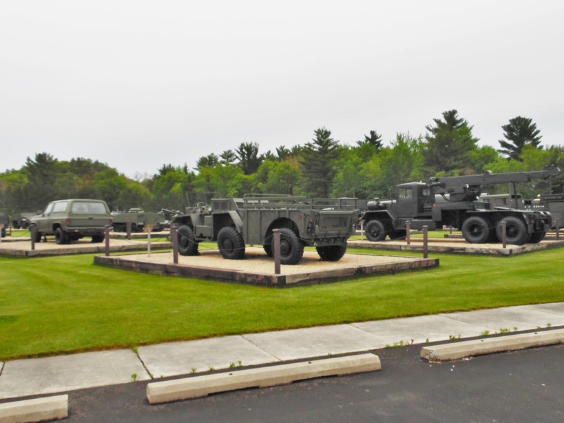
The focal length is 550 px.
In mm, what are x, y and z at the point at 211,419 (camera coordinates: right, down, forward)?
(-487, 1425, 3800)

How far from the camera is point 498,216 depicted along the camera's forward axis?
1844 cm

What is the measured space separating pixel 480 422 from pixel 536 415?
0.45m

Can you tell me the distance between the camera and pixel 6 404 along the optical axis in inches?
151

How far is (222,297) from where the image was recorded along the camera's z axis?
342 inches

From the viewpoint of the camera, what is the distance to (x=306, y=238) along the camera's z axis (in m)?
11.9

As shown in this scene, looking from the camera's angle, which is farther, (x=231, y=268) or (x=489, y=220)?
(x=489, y=220)

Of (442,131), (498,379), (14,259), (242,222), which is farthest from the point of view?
(442,131)

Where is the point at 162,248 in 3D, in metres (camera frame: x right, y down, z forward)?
(-4.15, 1.27, 18.95)

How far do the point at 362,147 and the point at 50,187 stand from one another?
41.8m

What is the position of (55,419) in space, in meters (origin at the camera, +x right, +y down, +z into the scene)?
(-1.56, 1.43, 3.82)

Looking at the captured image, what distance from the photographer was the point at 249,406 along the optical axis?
159 inches

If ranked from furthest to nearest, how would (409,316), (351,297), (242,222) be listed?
(242,222), (351,297), (409,316)

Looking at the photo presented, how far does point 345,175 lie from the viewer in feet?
213

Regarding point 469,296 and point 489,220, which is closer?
point 469,296

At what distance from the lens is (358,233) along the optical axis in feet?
91.7

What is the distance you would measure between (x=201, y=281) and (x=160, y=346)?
5.05 meters

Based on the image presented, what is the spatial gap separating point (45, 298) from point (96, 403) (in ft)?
17.0

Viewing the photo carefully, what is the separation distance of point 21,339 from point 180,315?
1953mm

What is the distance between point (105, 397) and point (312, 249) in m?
13.9

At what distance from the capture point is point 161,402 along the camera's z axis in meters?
4.12

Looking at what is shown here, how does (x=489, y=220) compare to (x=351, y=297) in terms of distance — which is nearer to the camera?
(x=351, y=297)

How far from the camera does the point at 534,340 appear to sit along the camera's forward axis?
18.5ft
